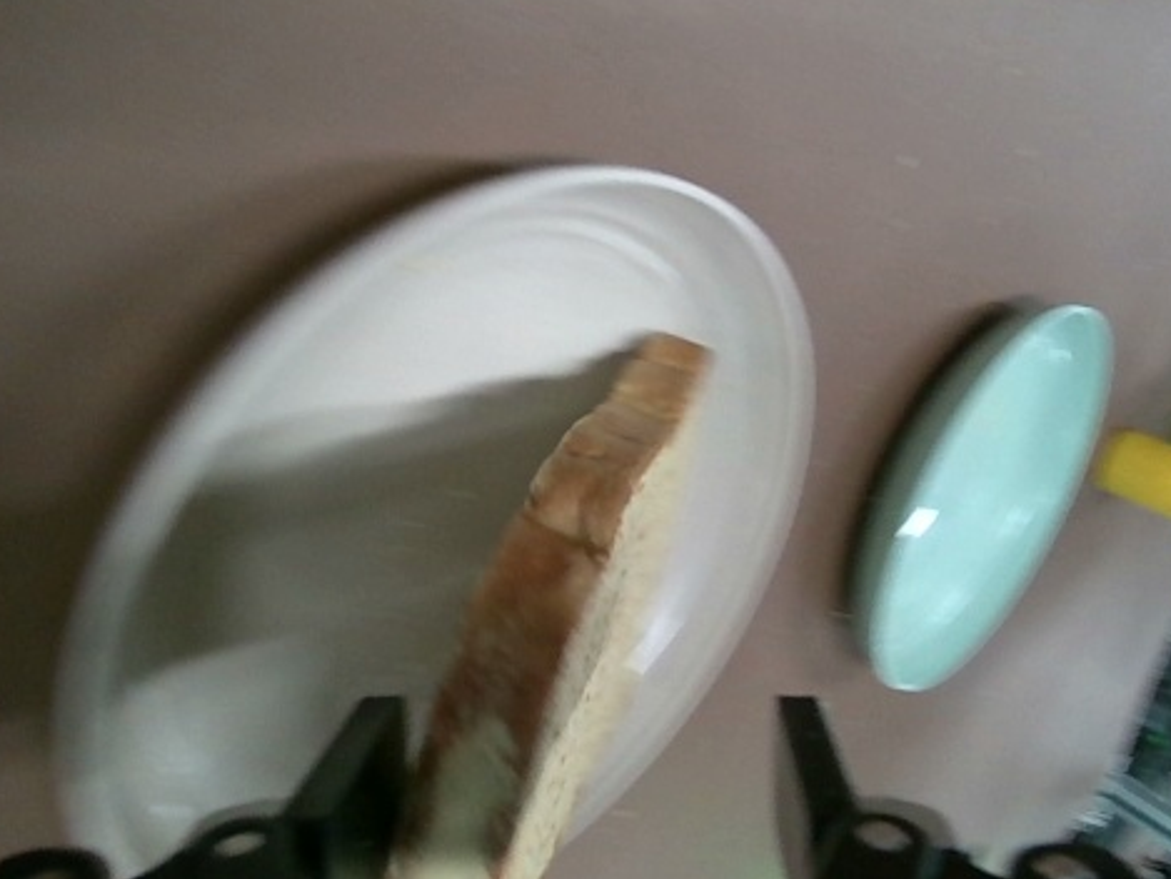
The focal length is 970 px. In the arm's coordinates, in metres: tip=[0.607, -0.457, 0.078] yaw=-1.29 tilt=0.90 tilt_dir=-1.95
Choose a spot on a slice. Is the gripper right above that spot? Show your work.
Slice: at (568, 638)
Where the gripper would land: (346, 525)
Error right in the image ≈ -0.003 m
Error up in the image ≈ 0.030 m (measured parallel to the ground, though from here the point appears below the landing spot)
Image right, in the arm's axes = (cos(yaw), sin(yaw)) = (cos(-1.29), sin(-1.29)) = (0.277, -0.961)
Image up, in the arm's axes = (-sin(yaw), cos(yaw)) = (0.961, 0.277)
Move = error right * image right + error up * image up = -0.003 * (0.277, -0.961) + 0.030 * (0.961, 0.277) = (0.028, 0.011) m
New position = tip + move = (0.607, -0.457) + (0.028, 0.011) = (0.635, -0.446) m
Distance to move = sqrt(0.028^2 + 0.011^2) = 0.030 m
Lined up (within 0.02 m)? 0.030 >= 0.02, so no
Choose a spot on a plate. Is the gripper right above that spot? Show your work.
Plate: at (345, 393)
Where the gripper would land: (346, 525)
Error right in the image ≈ 0.008 m
Error up in the image ≈ 0.031 m
Image right, in the arm's axes = (cos(yaw), sin(yaw)) = (cos(-1.29), sin(-1.29)) = (0.277, -0.961)
Image up, in the arm's axes = (-sin(yaw), cos(yaw)) = (0.961, 0.277)
Move = error right * image right + error up * image up = 0.008 * (0.277, -0.961) + 0.031 * (0.961, 0.277) = (0.032, 0.001) m
New position = tip + move = (0.607, -0.457) + (0.032, 0.001) = (0.639, -0.456) m
Distance to move = sqrt(0.032^2 + 0.001^2) = 0.032 m
Lined up (within 0.02 m)? 0.032 >= 0.02, so no
